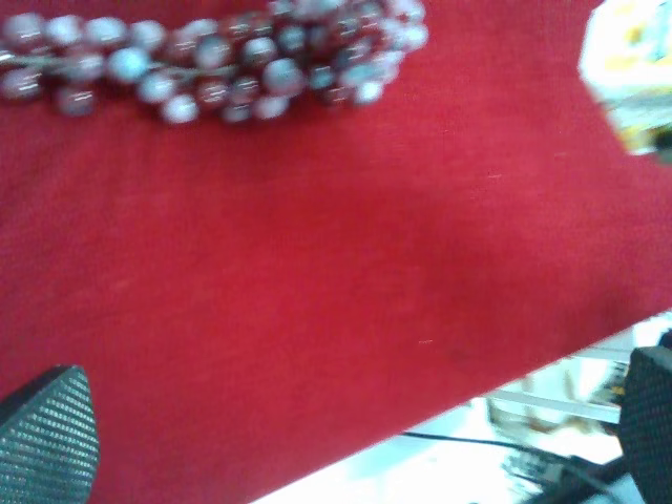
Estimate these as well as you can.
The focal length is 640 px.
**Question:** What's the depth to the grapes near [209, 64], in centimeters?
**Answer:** 37.0 centimeters

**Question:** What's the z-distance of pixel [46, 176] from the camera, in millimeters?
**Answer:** 348 millimeters

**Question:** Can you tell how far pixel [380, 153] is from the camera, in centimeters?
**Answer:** 46.2 centimeters

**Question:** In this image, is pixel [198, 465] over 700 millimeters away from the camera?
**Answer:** no

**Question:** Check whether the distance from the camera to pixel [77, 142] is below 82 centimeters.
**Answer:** yes

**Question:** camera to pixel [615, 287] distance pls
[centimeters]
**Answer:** 59.1 centimeters

